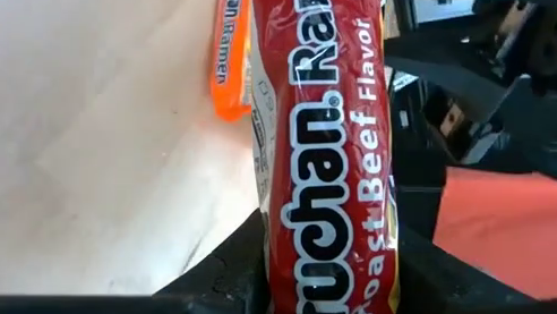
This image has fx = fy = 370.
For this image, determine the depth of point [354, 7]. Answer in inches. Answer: 2.8
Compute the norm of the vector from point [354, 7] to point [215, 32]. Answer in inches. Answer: 6.7
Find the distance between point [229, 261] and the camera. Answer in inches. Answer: 2.8
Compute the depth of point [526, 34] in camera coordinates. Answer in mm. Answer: 192
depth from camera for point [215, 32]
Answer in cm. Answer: 22.6
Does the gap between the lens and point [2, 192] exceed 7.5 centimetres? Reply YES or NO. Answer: YES
